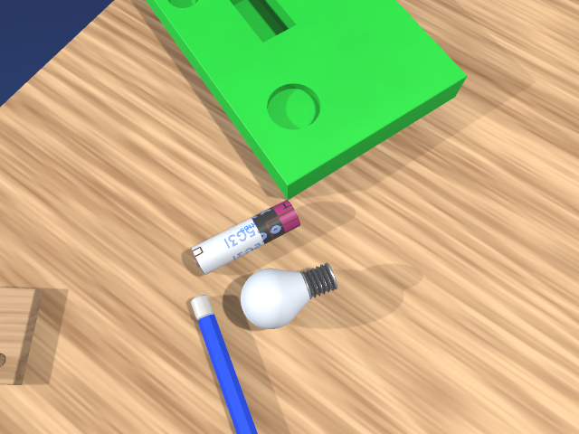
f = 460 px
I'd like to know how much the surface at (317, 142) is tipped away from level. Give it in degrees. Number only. 0
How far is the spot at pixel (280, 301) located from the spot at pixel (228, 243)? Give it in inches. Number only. 2
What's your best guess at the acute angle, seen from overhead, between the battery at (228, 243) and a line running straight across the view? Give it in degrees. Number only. 29
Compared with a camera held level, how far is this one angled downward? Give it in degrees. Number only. 71
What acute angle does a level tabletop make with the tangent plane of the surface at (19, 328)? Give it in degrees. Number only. 0
